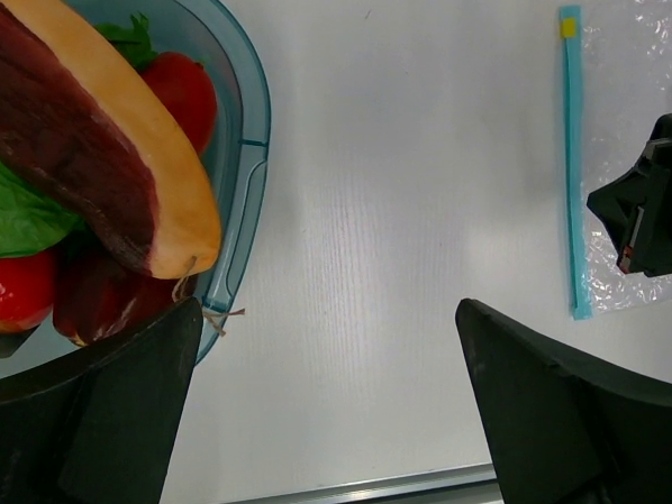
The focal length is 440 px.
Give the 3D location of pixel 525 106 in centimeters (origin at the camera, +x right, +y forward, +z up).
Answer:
(15.5, 35.6, 12.0)

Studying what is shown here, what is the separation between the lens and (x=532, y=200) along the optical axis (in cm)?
37.1

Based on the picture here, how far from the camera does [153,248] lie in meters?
0.239

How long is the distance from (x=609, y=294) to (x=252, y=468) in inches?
14.07

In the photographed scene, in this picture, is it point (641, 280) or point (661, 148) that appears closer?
point (661, 148)

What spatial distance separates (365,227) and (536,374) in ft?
0.858

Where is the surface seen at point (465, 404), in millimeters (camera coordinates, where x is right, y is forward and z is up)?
(118, 395, -139)

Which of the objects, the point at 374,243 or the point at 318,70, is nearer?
the point at 318,70

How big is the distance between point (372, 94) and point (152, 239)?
195 mm

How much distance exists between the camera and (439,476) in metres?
0.405

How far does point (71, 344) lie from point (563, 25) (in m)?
0.436

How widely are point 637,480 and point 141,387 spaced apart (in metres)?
0.098

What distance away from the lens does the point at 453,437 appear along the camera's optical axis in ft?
1.310

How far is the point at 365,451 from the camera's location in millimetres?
386

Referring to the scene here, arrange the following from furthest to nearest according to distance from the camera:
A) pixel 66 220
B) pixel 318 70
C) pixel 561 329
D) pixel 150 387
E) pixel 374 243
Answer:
pixel 561 329 → pixel 374 243 → pixel 318 70 → pixel 66 220 → pixel 150 387

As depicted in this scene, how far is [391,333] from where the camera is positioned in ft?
1.214

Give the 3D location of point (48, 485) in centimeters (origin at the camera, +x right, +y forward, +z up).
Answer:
(-4.6, 7.0, -3.8)

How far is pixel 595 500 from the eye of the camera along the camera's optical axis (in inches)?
2.90

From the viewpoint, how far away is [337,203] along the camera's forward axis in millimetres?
343

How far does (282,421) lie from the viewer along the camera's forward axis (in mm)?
367

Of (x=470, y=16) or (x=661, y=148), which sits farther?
(x=470, y=16)

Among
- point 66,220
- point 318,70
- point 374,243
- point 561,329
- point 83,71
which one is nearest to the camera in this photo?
point 83,71

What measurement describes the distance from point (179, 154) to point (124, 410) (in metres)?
0.178
